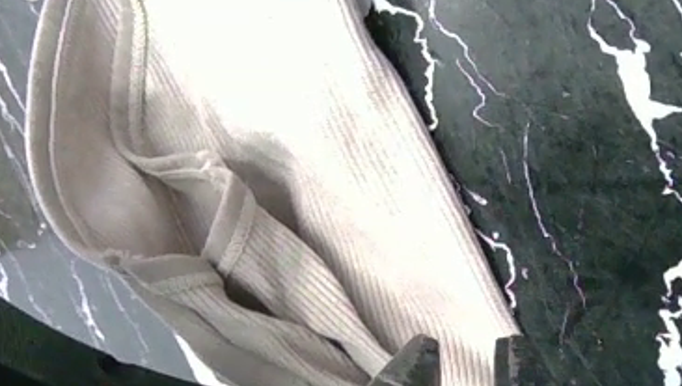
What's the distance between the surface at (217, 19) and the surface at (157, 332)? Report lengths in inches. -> 5.6 in.
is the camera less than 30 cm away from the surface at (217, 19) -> Yep.
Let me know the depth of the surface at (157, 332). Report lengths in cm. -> 30.9 cm.
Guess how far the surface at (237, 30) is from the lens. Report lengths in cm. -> 20.7 cm.
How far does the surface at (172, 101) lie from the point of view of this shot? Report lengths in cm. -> 23.2 cm.
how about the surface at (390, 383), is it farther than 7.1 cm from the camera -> Yep.
